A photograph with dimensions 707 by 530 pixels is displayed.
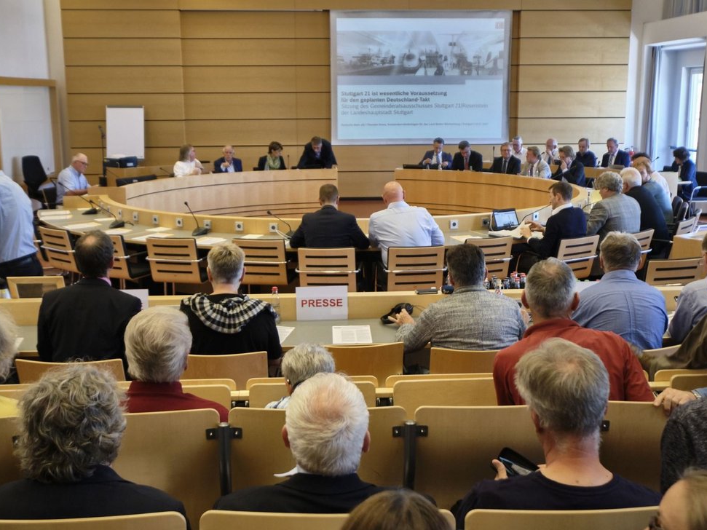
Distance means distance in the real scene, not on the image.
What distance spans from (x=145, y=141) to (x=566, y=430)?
12068mm

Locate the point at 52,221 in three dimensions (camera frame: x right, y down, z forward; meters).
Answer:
(-3.19, -0.46, 7.80)

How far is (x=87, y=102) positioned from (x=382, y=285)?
8326mm

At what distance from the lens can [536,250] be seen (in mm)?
6376

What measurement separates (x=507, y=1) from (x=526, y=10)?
37cm

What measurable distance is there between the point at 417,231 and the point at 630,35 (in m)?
9.05

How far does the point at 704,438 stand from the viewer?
5.82 ft

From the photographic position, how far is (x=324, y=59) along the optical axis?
13.0m

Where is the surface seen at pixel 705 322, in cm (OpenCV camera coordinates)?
(122, 20, 253)

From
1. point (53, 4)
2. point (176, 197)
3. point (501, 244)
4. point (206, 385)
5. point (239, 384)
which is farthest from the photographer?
point (53, 4)

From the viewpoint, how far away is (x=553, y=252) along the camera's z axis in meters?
6.37

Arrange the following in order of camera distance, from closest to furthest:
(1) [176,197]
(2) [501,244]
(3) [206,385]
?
(3) [206,385]
(2) [501,244]
(1) [176,197]

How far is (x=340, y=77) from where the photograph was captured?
13.0 metres

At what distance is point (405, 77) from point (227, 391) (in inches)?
436

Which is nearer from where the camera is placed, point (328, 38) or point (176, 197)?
point (176, 197)

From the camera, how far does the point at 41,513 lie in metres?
1.71

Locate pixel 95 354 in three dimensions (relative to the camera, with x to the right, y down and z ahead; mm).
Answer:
(-1169, 407, 3320)

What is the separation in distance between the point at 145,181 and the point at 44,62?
181 inches

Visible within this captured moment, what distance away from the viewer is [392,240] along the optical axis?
6.32 metres

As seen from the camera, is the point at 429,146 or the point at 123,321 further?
the point at 429,146

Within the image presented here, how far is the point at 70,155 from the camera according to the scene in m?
12.9

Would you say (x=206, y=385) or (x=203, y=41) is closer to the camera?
(x=206, y=385)

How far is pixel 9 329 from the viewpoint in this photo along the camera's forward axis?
239 cm
